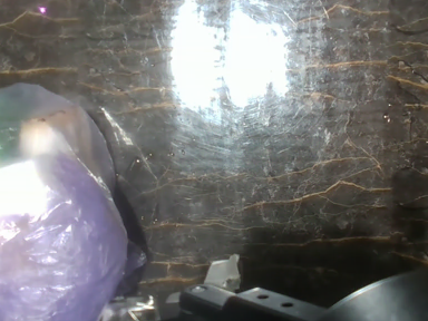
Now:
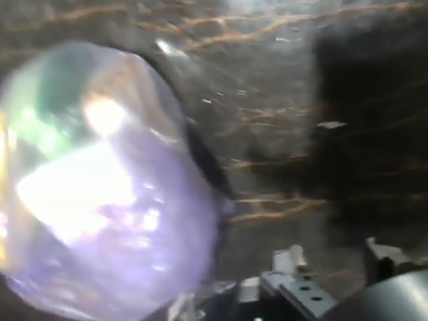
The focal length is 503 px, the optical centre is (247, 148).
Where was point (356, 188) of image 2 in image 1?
[266, 258]
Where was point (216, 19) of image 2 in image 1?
[158, 88]
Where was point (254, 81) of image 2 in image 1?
[183, 147]
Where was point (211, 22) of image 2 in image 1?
[153, 90]
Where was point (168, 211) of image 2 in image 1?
[82, 230]
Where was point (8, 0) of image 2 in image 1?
out of view
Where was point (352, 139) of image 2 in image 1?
[266, 209]
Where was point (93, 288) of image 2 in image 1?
out of view
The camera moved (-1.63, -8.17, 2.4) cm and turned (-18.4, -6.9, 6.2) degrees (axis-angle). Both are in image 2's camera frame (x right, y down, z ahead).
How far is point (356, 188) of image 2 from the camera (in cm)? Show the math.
Same point in image 1: (266, 258)
Lens distortion: small
Without the rotation = (266, 258) rotated by (18.4, 6.9, -6.2) degrees = (330, 89)
Parallax in y = 89 - 188 = -99 px
Pixels from centre = 89 - 148 = -59 px
Depth = (focal length * move down - pixels from centre * move ahead) / parallax = (503 * (-8.17) - (-59) * 2.4) / (-99) = (-4109.51 - (-141.6)) / (-99) = -3967.91 / (-99) = 40.1 cm
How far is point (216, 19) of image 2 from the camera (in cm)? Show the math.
Same point in image 1: (158, 88)
Lens distortion: small
Without the rotation = (158, 88) rotated by (18.4, 6.9, -6.2) degrees = (199, -78)
Parallax in y = -78 - 19 = -97 px
Pixels from centre = -78 - 148 = -226 px
Depth = (focal length * move down - pixels from centre * move ahead) / parallax = (503 * (-8.17) - (-226) * 2.4) / (-97) = (-4109.51 - (-542.4)) / (-97) = -3567.11 / (-97) = 36.8 cm
